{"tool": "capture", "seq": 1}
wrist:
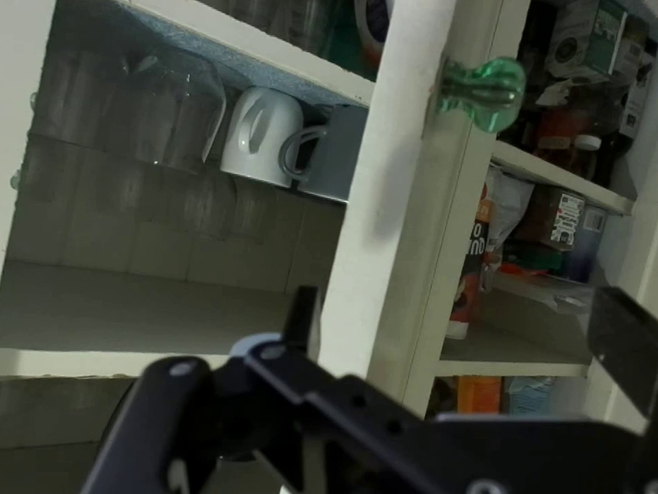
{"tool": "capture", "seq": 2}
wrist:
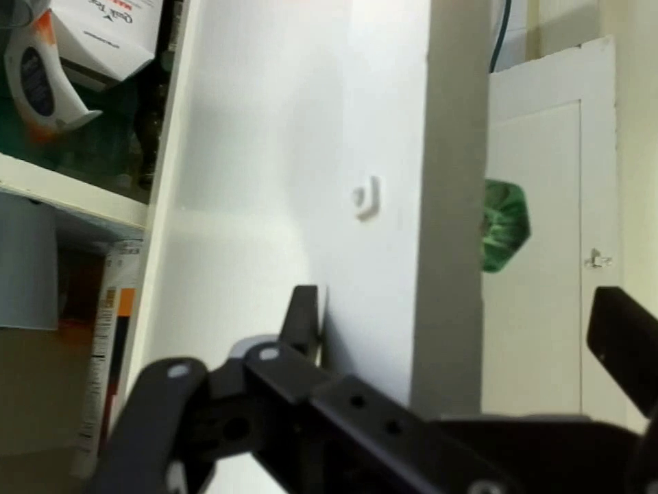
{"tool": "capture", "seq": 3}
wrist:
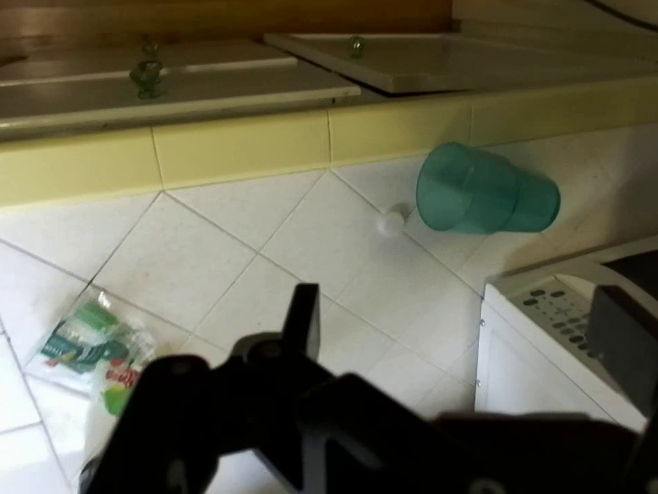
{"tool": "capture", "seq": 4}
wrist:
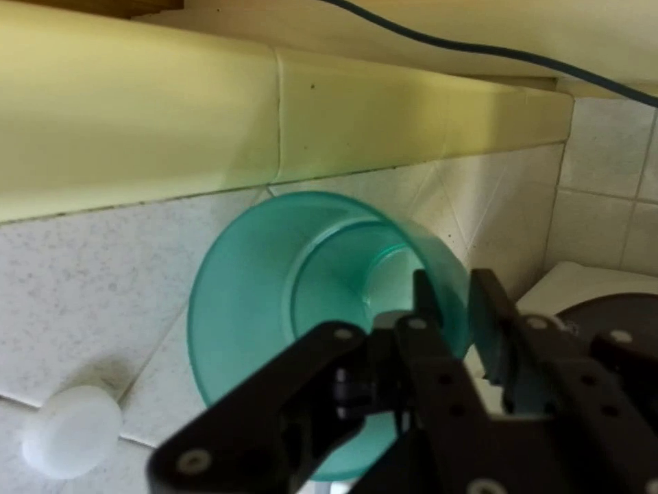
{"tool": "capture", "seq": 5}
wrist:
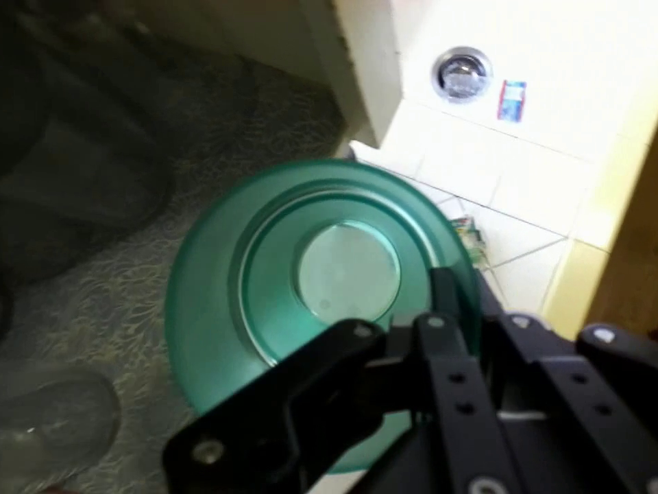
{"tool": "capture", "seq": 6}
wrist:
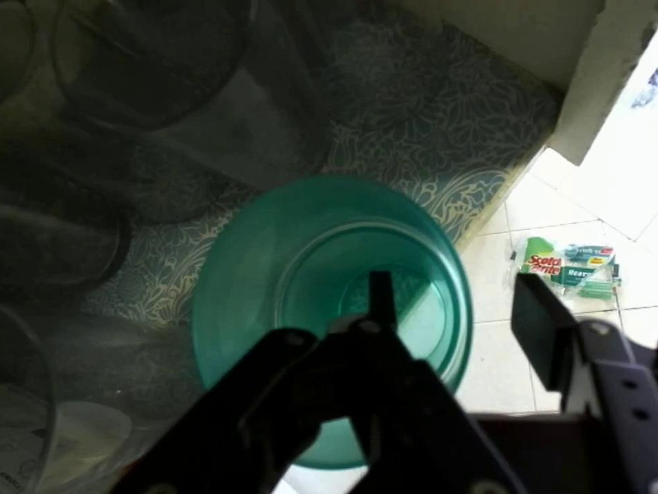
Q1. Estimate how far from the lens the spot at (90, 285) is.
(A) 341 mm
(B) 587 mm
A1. A

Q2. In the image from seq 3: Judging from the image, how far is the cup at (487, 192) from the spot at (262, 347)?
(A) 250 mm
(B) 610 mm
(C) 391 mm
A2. C

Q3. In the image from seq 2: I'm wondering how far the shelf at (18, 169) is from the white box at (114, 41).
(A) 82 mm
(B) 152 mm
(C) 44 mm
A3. B

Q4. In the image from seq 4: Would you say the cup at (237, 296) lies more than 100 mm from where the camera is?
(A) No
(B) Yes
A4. B

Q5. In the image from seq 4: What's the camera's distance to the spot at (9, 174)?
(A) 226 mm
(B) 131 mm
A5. B

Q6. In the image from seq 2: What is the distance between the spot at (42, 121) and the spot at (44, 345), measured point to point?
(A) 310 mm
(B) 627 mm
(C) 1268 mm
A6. A

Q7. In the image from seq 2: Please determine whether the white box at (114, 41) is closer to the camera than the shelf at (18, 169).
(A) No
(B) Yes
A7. A

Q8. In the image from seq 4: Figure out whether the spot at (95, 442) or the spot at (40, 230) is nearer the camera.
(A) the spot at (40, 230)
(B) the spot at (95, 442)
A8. A

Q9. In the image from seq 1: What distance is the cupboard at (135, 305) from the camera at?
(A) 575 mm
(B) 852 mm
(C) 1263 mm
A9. A

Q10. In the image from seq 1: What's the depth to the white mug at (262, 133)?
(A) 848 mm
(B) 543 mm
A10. B

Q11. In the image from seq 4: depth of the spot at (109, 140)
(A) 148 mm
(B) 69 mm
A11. A

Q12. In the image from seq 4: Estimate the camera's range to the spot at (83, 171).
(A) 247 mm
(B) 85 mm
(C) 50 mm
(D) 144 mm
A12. D

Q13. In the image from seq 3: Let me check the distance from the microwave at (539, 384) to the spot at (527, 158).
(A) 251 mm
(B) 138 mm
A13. A

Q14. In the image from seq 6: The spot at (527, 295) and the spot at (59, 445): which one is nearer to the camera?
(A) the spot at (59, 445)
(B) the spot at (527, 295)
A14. B

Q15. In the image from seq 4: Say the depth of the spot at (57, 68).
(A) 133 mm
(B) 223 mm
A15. A

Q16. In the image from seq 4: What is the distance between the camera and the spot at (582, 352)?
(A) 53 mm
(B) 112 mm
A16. B

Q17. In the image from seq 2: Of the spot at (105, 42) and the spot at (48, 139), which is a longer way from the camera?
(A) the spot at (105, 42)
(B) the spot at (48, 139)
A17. B

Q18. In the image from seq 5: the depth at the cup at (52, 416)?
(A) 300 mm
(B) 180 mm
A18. A

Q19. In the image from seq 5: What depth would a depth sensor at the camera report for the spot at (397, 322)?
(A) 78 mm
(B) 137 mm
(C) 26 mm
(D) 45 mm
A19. B

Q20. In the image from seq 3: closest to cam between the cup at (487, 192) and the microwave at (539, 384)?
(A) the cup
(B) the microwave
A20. A

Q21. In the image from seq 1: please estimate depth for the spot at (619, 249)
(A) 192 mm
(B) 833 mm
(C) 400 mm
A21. B

